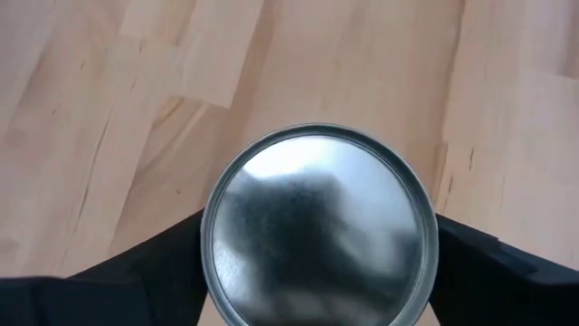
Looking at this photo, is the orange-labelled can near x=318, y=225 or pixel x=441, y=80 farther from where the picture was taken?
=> pixel x=441, y=80
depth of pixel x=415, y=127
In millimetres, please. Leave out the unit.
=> 188
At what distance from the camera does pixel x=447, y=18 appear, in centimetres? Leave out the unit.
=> 20.2
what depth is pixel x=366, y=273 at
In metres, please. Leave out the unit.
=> 0.079
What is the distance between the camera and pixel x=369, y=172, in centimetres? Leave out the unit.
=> 8.5
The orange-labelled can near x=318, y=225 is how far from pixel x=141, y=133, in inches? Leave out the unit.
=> 6.0
